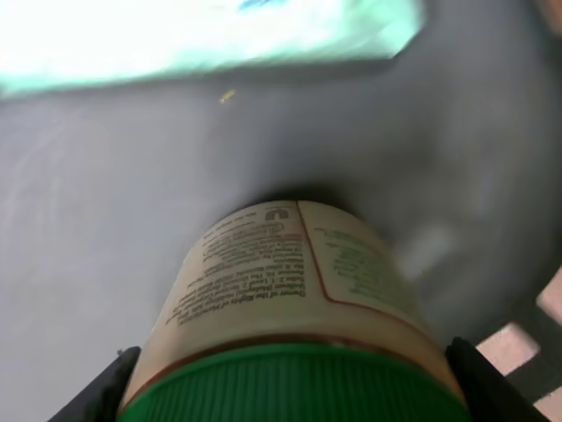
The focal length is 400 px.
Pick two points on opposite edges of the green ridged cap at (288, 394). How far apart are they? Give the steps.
Real size ≈ 5.1 cm
Endpoints: (141, 394), (451, 394)
Apparent size = 451 - 141 = 310 px
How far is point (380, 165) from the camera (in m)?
0.12
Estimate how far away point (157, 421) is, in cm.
6.1
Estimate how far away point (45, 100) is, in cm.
9.7
